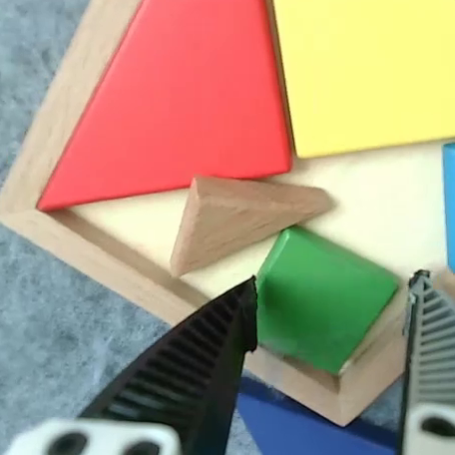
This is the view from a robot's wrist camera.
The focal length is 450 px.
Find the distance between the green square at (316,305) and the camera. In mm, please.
128 millimeters
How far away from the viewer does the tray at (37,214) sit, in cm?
12.1 centimeters
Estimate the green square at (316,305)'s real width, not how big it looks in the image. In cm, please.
3.6 centimeters
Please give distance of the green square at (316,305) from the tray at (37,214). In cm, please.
8.0 centimeters
